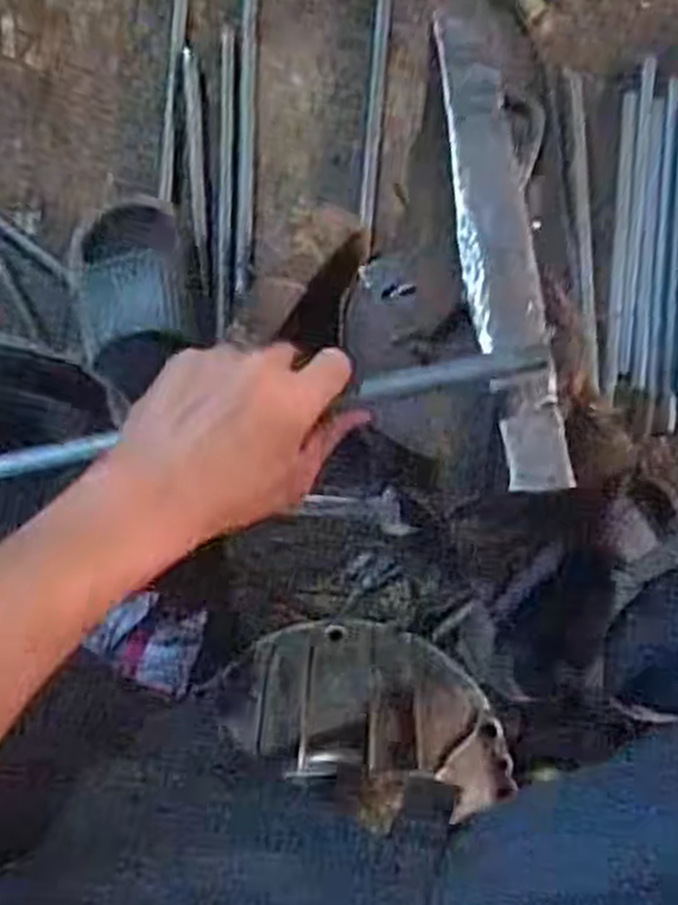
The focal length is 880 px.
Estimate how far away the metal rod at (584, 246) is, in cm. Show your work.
Endpoints: (578, 73), (596, 385)
Real span ≈ 32.2 cm
Span in pixels = √((596 − 578)² + (385 − 73)²) = 313 px
Depth = focal length × real span ÷ span in pixels = 880 × 32.2 ÷ 313 = 90.5 cm
